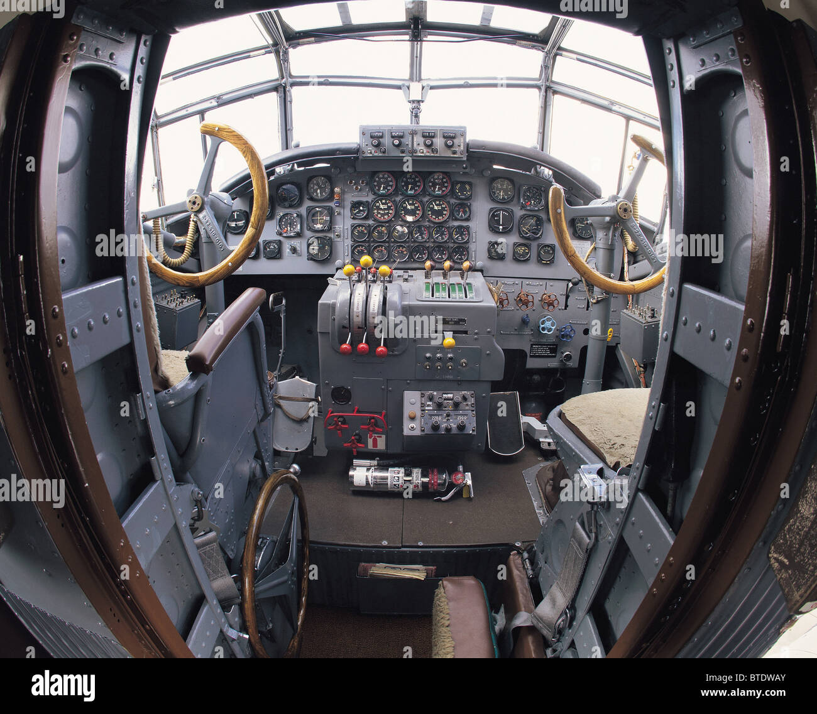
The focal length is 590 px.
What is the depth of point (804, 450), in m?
0.756
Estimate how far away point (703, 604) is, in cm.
86.8
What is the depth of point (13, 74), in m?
0.778
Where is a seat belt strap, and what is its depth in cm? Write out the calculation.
Position in the image: (562, 588)
Endpoints: (544, 637), (583, 529)
Size in pixels = √((583 − 544)² + (637 − 529)²) = 115 px
Real size ≈ 24.9 cm
Depth = focal length × real size ÷ size in pixels = 590 × 24.9 ÷ 115 = 127.7 cm
